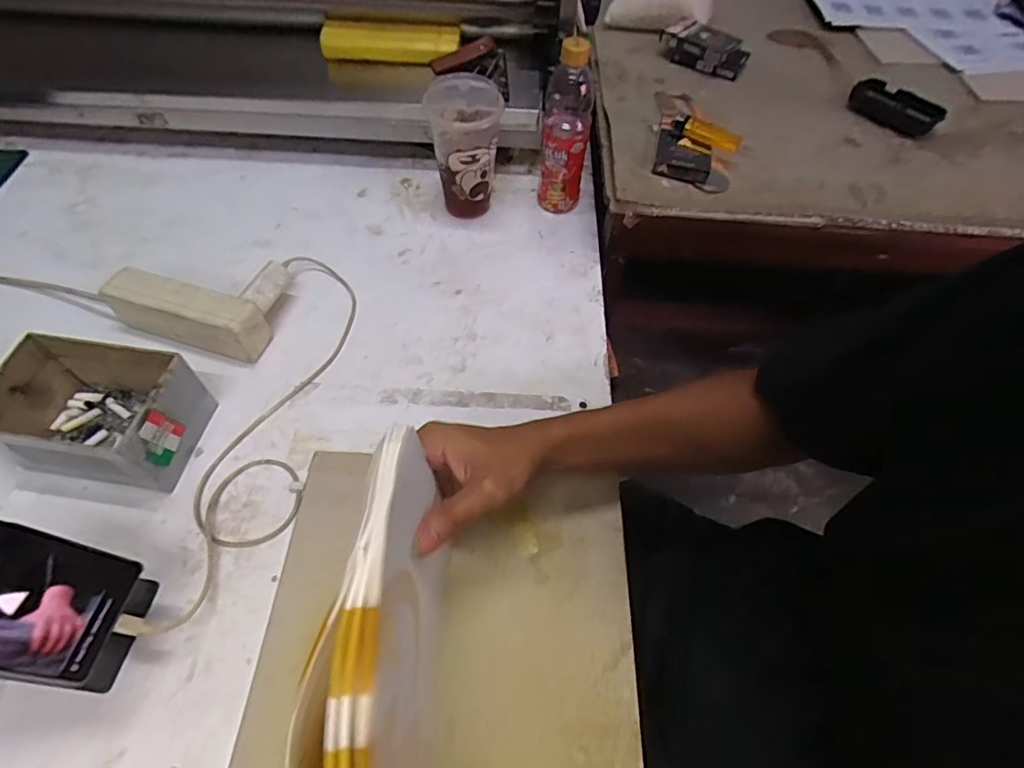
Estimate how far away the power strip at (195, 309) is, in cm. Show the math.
Opposite edges: (101, 287), (271, 338)
True size: about 18.7 cm
Size in the image = sqrt((271 - 101)^2 + (338 - 287)^2) = 177 px
Focal length: about 520 px
Distance from the camera = focal length * true size / size in the image = 520 * 18.7 / 177 = 54.9 cm
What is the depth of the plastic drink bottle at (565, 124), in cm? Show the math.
Opposite edges: (574, 34), (560, 213)
True size: about 22.1 cm
Size in the image = sqrt((574 - 560)^2 + (213 - 34)^2) = 180 px
Distance from the camera = focal length * true size / size in the image = 520 * 22.1 / 180 = 63.8 cm
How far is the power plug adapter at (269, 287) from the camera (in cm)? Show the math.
Opposite edges: (286, 263), (251, 301)
True size: about 5.5 cm
Size in the image = sqrt((286 - 251)^2 + (301 - 263)^2) = 52 px
Distance from the camera = focal length * true size / size in the image = 520 * 5.5 / 52 = 55.0 cm
